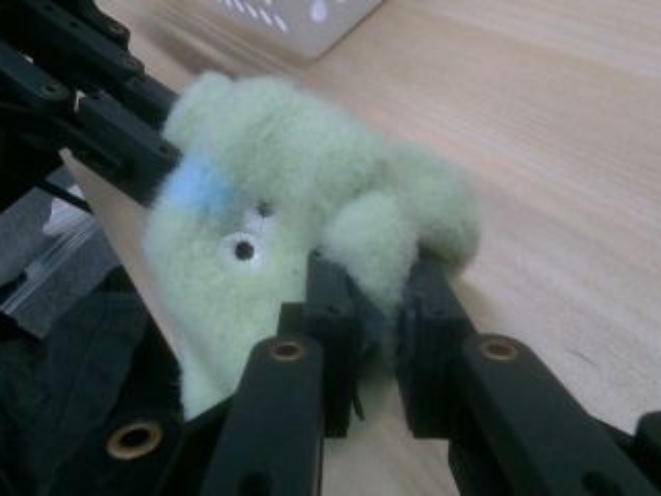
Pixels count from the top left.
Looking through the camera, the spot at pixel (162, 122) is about 6.2 inches away.
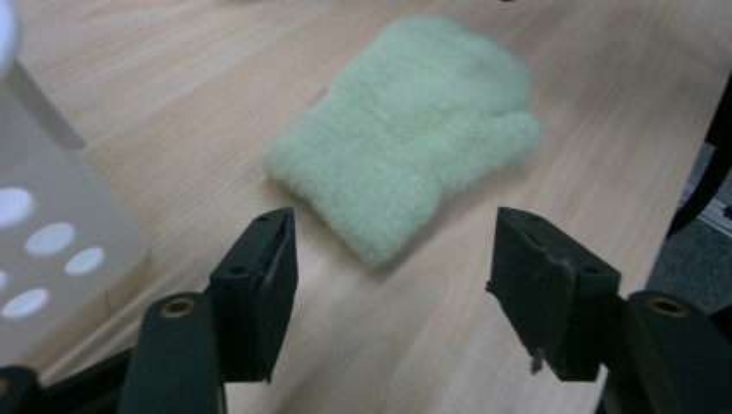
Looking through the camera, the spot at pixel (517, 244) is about 3.3 inches away.
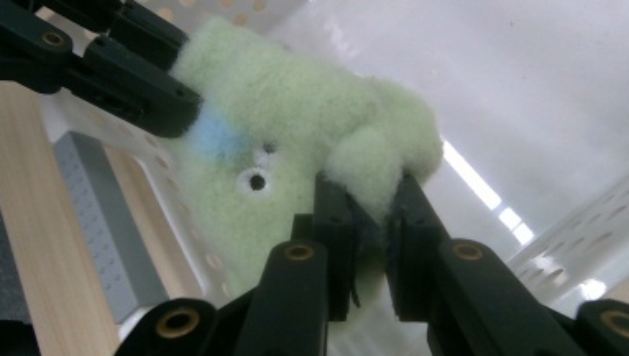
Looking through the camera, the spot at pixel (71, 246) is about 9.3 inches away.
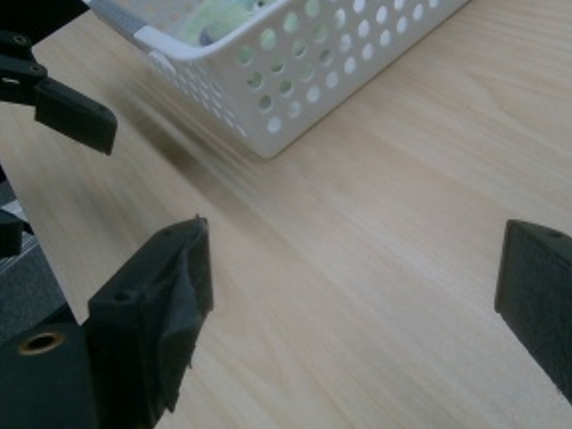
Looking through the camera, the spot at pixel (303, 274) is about 8.3 inches away.
